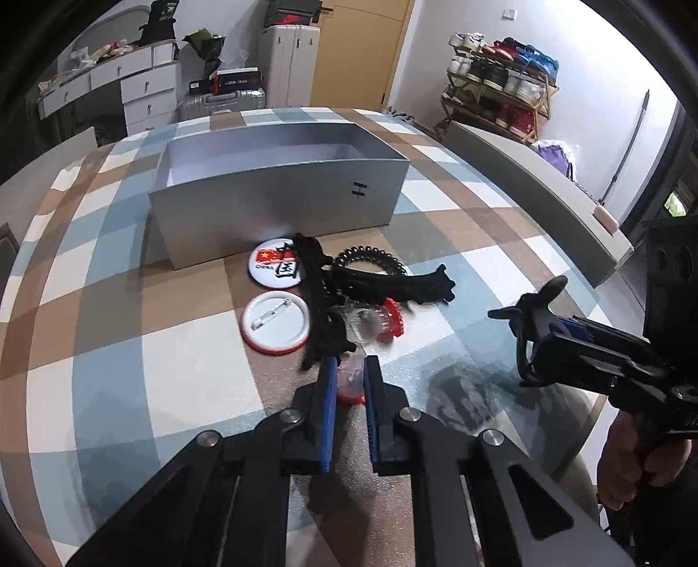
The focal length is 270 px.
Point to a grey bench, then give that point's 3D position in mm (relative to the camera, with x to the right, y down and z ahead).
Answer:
(545, 182), at (331, -194, 332)

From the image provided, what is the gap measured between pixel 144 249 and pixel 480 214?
0.345 meters

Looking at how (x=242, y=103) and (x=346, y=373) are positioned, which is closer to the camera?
(x=346, y=373)

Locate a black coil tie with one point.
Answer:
(371, 257)

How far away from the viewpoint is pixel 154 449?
0.091 metres

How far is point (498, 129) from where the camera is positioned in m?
1.076

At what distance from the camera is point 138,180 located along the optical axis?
0.734 feet

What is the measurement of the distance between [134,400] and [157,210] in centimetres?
10.8

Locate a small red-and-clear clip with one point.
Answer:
(351, 382)

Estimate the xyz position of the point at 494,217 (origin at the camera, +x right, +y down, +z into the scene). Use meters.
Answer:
(0.182, -0.101, 0.290)

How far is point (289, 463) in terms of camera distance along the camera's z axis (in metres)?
0.065

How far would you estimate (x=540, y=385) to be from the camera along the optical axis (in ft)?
0.298

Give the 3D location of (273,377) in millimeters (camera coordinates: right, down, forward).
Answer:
(-39, 41, 131)

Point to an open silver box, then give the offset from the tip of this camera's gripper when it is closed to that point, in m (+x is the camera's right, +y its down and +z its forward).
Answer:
[279, 196], offset (-0.044, -0.100, 0.029)

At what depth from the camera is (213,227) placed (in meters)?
0.153

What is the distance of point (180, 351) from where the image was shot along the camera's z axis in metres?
0.127

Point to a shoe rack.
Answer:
(502, 100)

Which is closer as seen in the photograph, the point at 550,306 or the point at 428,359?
the point at 428,359

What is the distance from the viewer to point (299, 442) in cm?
7.1

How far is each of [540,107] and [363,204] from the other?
4.869 feet

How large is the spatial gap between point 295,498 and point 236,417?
4.9 cm

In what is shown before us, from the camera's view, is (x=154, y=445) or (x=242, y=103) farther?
(x=242, y=103)
